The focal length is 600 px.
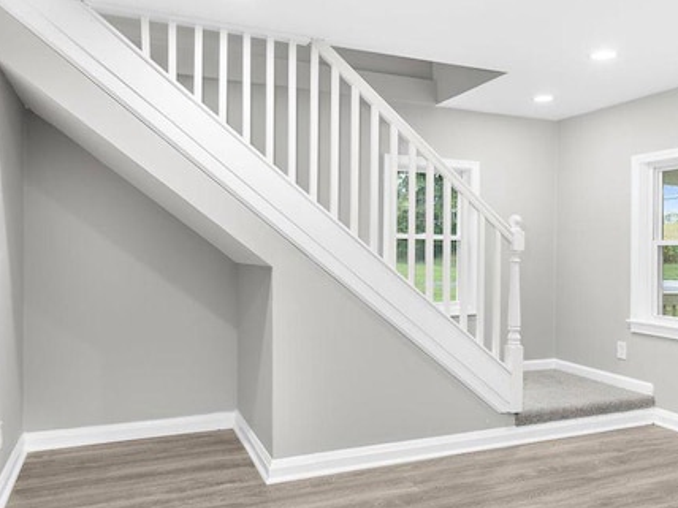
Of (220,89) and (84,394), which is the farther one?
(84,394)

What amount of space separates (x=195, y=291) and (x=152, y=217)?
550 mm

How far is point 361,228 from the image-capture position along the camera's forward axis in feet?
14.9

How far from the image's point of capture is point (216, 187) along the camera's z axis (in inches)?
122

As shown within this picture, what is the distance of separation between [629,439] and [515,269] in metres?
1.35

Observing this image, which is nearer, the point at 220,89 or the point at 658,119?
the point at 220,89

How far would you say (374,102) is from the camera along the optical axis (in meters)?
3.46

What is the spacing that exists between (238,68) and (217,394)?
2.15 meters

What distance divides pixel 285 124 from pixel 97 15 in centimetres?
139

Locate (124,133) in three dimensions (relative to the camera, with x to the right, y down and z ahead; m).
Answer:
(-1.02, -0.57, 2.97)

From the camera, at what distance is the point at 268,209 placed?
3178 mm

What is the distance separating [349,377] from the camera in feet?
11.0

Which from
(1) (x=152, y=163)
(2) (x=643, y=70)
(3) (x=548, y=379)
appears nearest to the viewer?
(1) (x=152, y=163)

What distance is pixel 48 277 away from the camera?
148 inches

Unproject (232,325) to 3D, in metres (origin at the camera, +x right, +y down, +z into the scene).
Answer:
(-0.71, 0.48, 4.12)

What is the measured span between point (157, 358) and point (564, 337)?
10.7 feet

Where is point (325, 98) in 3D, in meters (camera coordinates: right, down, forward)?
(-0.09, -1.08, 4.22)

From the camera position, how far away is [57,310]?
377 centimetres

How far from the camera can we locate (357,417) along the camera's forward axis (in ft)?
11.1

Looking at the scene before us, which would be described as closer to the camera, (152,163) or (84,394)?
(152,163)

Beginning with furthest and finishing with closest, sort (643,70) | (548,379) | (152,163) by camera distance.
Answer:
(548,379) > (643,70) > (152,163)

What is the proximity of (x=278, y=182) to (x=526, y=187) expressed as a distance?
263 centimetres

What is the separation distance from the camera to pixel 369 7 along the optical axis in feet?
9.60
